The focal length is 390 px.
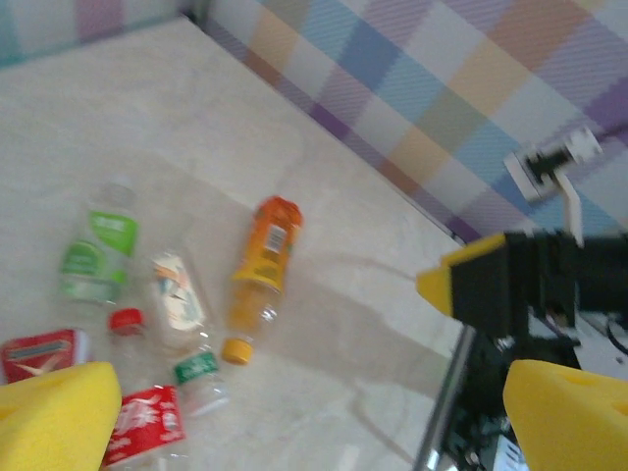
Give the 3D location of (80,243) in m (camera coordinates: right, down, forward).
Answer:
(-0.215, 0.007, 0.362)

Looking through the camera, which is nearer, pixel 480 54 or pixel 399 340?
pixel 399 340

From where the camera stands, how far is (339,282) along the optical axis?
1.738 feet

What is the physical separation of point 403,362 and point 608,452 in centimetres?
46.5

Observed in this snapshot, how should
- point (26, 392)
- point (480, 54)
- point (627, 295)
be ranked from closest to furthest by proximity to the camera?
point (26, 392)
point (627, 295)
point (480, 54)

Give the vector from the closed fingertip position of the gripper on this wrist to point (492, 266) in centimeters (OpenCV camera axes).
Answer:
(11.1, -1.7, 14.0)

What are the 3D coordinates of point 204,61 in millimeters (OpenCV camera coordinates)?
(-179, -303, 662)

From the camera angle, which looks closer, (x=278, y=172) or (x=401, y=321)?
(x=401, y=321)

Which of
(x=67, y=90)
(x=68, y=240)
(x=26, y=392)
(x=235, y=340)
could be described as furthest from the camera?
(x=67, y=90)

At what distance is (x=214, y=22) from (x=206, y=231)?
1.669ft

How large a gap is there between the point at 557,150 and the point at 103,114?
528 millimetres

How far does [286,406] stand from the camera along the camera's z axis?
16.33 inches

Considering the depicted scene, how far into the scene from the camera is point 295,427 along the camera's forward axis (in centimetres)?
40.7

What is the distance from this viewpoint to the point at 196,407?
34.1cm

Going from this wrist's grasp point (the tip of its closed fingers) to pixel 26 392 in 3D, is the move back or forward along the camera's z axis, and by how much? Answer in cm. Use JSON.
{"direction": "back", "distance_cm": 2.0}

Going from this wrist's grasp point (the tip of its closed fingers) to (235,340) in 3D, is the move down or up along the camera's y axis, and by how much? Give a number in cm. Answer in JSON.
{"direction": "down", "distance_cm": 6.8}

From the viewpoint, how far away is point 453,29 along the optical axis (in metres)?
0.566

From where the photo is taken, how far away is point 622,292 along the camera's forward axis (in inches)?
9.46

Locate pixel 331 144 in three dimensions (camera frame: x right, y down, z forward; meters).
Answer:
(0.040, -0.162, 0.679)

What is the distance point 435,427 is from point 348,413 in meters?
0.119

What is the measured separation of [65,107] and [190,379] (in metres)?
0.396

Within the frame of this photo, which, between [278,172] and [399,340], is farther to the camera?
[278,172]

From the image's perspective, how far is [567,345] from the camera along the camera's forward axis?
16.19 inches

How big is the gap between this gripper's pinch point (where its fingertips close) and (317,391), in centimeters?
37.2

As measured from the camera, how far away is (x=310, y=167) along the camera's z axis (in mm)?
628

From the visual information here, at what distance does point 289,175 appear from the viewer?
1.970 feet

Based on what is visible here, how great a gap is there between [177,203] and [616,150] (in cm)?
62.2
